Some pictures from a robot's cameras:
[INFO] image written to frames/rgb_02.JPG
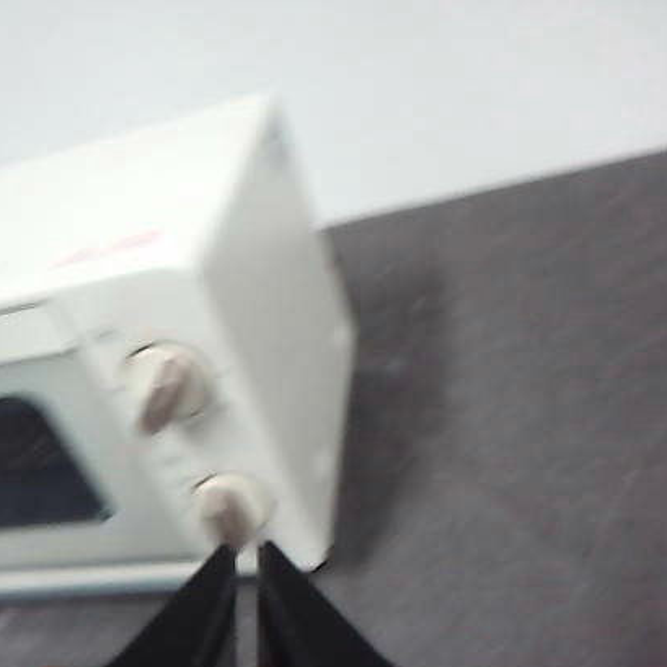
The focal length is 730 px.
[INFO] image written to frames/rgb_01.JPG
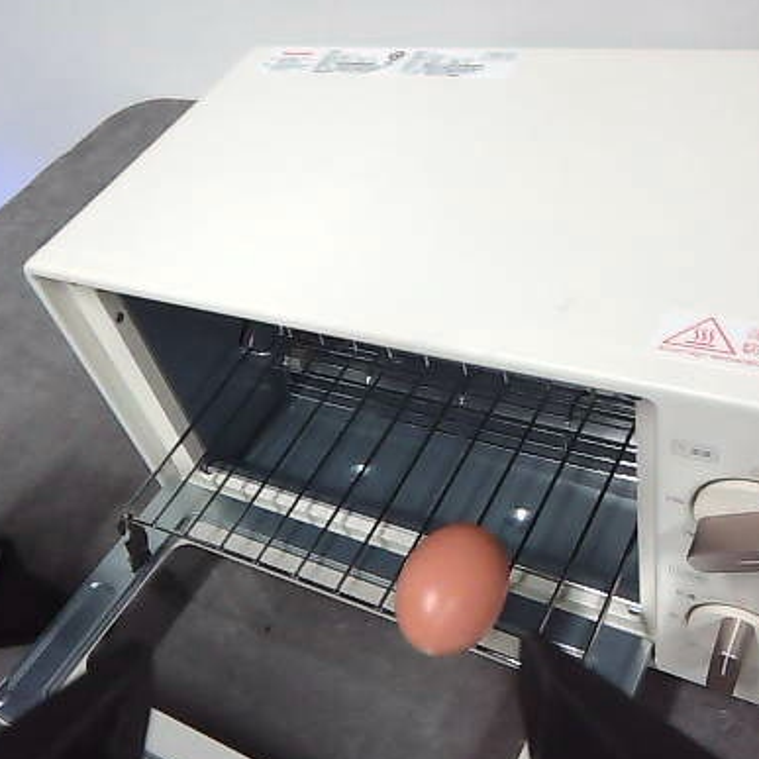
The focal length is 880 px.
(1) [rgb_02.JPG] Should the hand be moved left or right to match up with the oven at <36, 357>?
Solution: Looks like left.
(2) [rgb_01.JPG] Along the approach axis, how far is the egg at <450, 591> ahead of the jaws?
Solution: That'd be 21.4cm.
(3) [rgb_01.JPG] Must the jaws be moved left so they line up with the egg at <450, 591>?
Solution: nope
